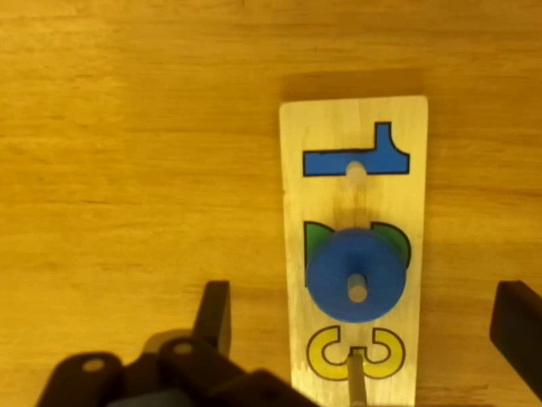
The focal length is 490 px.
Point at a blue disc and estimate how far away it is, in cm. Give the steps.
Pixel: (354, 253)
Edge pixels: (322, 243), (389, 310)
Span in pixels = √((389 − 322)² + (310 − 243)²) = 95 px
True span ≈ 3.9 cm
Depth = focal length × true span / span in pixels = 490 × 3.9 / 95 = 20.1 cm
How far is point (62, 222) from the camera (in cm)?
21.5
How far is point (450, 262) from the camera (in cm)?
20.5
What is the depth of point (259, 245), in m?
0.210
